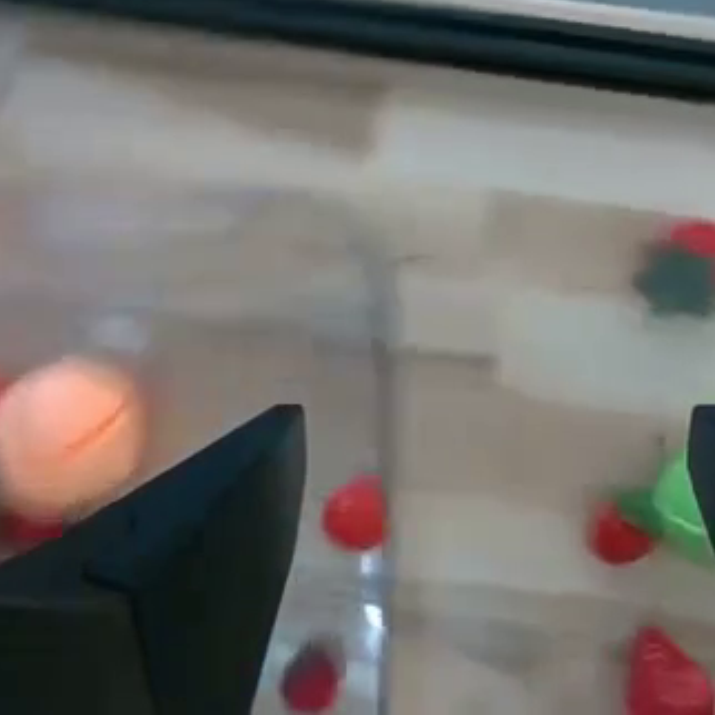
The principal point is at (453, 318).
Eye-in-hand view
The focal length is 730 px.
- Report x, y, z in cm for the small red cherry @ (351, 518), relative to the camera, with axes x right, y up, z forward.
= (-3.7, -7.7, 27.2)
